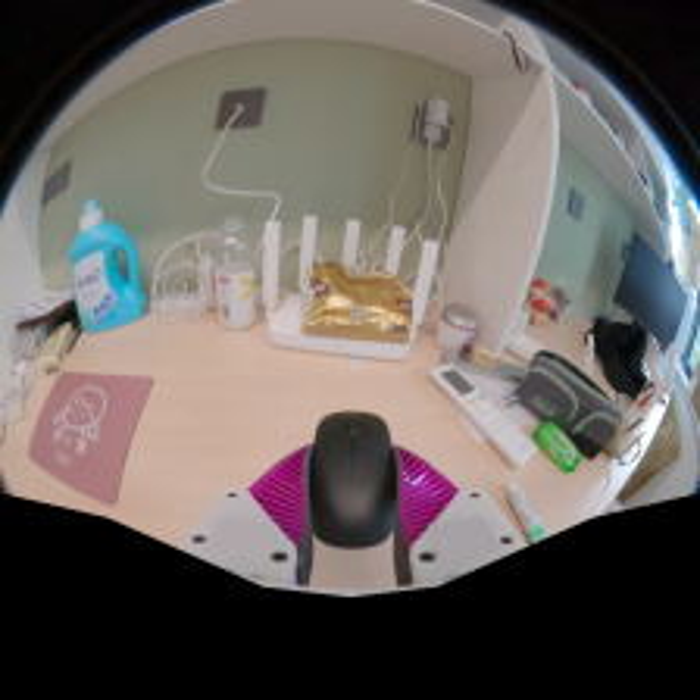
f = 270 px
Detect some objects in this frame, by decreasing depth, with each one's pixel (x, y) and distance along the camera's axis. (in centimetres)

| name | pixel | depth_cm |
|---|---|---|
| white wifi router | [285, 317] | 43.4 |
| glass jar | [457, 326] | 43.2 |
| gold foil package | [342, 301] | 38.9 |
| clear plastic bottle | [235, 282] | 38.9 |
| white remote control | [479, 407] | 33.5 |
| green packet | [551, 439] | 29.1 |
| white marker pen | [520, 504] | 21.8 |

